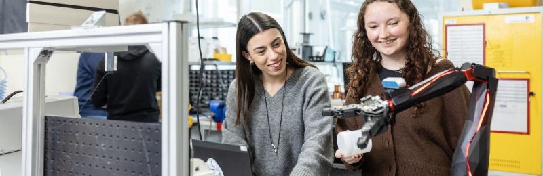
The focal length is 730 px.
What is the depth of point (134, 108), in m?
4.174
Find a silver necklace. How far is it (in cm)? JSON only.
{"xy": [282, 115], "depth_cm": 262.6}
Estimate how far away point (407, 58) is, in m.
2.440
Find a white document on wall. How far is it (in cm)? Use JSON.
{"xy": [511, 107], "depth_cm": 473.0}
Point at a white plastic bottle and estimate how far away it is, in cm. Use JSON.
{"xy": [351, 143], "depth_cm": 197.7}
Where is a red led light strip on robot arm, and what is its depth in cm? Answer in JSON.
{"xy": [430, 82], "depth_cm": 199.3}
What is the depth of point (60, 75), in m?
5.445
